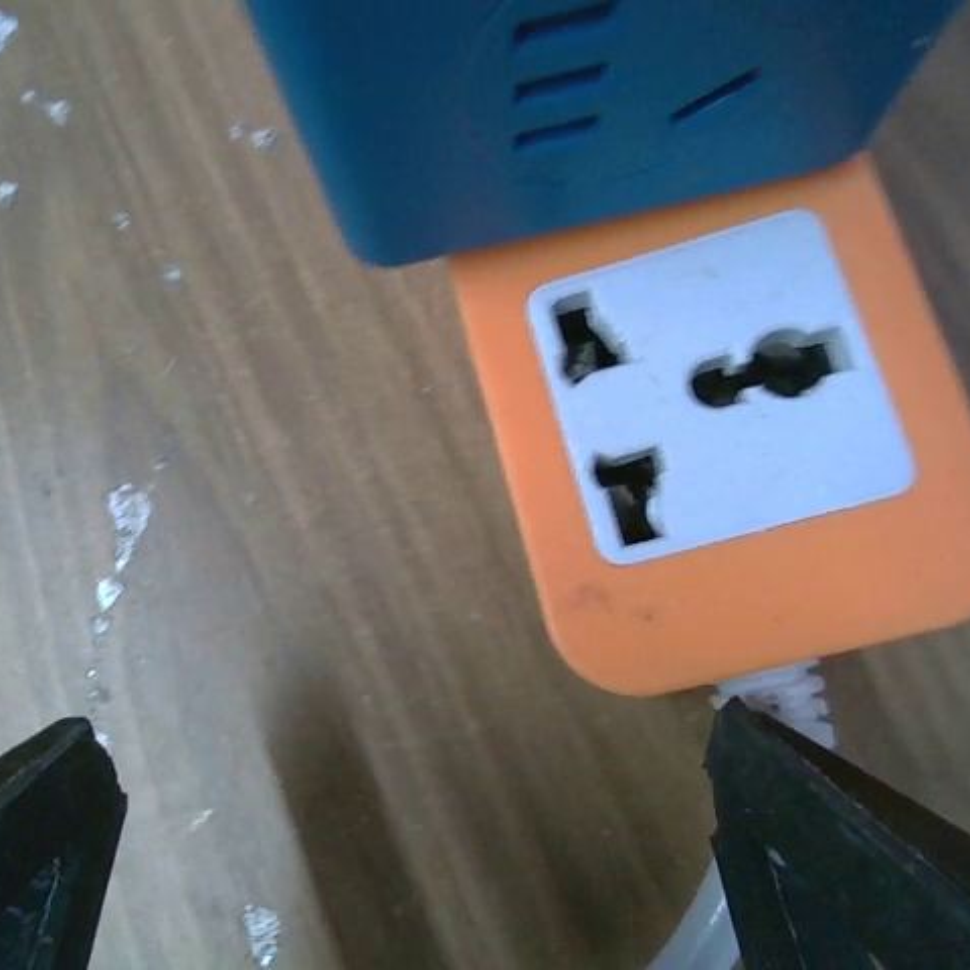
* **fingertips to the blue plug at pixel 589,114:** 0.073 m
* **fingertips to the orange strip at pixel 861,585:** 0.054 m
